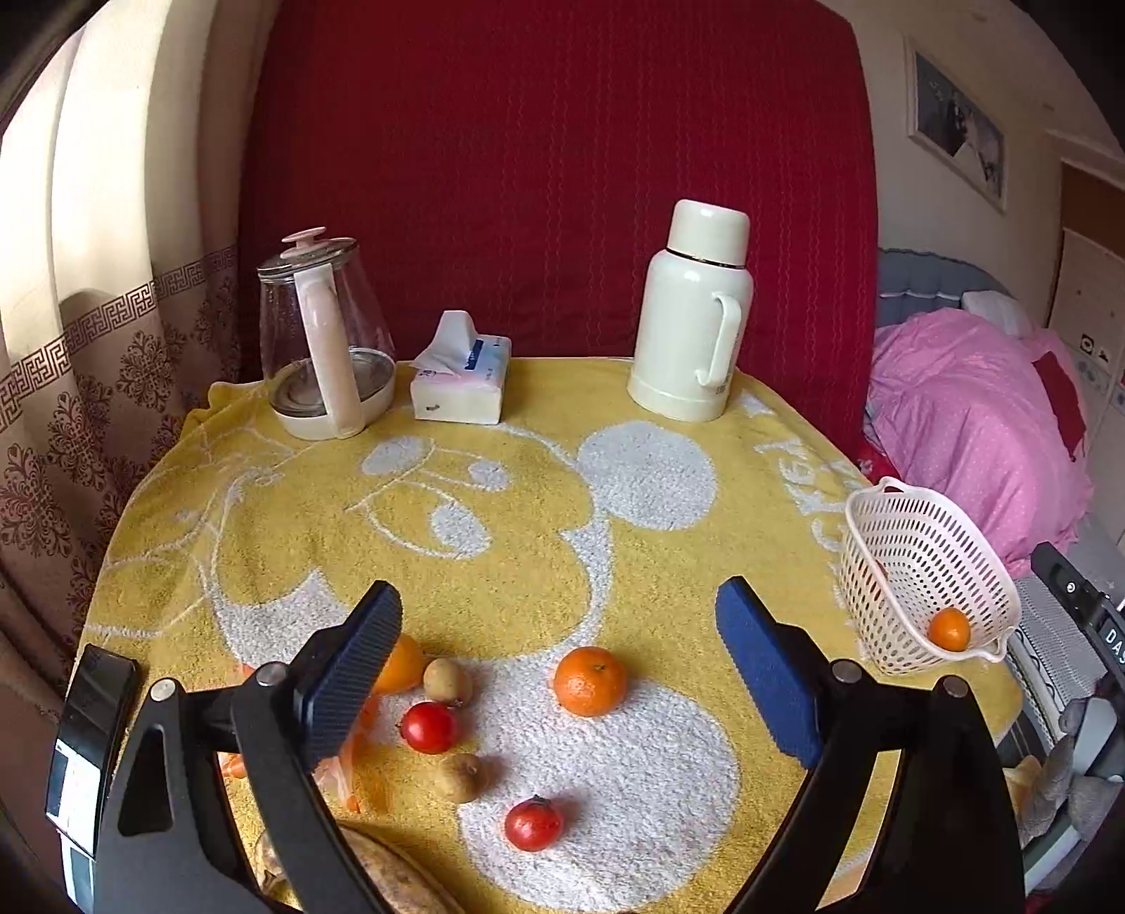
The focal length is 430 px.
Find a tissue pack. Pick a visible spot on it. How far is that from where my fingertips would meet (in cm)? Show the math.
Where the fingertips would meet: pixel (557, 576), depth: about 13.1 cm
Tissue pack: pixel (463, 369), depth: about 43.0 cm
Forward = object depth - fingertip depth = 43.0 - 13.1 = 29.9 cm
Right of the fingertips: about -9.8 cm
Down from the fingertips: about -13.2 cm
Total distance = sqrt(forward^2 + right^2 + down^2) = sqrt(29.9^2 + (-9.8)^2 + (-13.2)^2) = 34.1 cm
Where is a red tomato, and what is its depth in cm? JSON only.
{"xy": [427, 728], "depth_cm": 17.9}
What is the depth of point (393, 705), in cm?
20.6
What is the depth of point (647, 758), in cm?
19.1
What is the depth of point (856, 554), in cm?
24.4
